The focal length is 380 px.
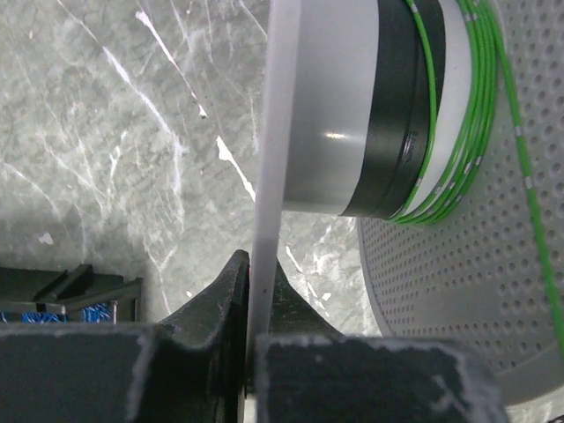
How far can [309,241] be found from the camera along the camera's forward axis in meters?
0.35

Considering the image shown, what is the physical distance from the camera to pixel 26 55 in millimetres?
296

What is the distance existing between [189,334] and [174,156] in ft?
0.88

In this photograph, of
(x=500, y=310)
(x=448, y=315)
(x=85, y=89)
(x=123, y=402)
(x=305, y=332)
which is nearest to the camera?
(x=123, y=402)

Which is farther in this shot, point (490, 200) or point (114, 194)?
point (114, 194)

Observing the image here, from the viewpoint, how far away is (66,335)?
3.4cm

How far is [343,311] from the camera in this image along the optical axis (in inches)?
14.41

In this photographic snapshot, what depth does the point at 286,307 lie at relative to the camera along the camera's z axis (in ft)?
0.30

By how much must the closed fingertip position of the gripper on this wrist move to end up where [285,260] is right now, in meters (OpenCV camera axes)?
(0.013, 0.027, 0.201)

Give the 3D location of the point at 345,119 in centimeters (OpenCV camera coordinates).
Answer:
(1.8, -2.7, 11.1)

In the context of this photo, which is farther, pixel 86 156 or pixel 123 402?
pixel 86 156

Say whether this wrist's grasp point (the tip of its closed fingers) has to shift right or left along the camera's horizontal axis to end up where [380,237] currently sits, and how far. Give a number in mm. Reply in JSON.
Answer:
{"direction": "right", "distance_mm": 54}

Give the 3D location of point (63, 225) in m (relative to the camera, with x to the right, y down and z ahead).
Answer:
(-0.194, 0.012, 0.331)

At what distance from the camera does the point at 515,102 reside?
0.10 metres

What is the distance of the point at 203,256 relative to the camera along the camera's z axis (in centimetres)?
34.5

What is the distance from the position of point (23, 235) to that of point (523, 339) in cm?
37.5

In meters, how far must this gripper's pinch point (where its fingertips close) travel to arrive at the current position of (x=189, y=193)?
0.20

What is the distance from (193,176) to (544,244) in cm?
27.7

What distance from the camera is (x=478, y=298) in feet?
0.36

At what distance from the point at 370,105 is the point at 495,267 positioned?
0.06 m

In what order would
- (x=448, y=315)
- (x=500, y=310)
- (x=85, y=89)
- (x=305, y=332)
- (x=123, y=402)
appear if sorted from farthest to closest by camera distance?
(x=85, y=89), (x=448, y=315), (x=500, y=310), (x=305, y=332), (x=123, y=402)

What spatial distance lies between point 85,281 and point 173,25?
8.72 inches

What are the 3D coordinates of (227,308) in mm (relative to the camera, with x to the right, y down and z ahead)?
(-12, 22, 87)

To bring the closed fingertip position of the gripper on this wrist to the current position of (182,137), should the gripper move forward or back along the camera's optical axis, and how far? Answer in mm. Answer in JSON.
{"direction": "forward", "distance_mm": 169}

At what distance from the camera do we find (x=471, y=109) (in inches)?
4.38

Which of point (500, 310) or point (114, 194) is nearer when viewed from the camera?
point (500, 310)

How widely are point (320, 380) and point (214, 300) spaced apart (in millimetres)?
66
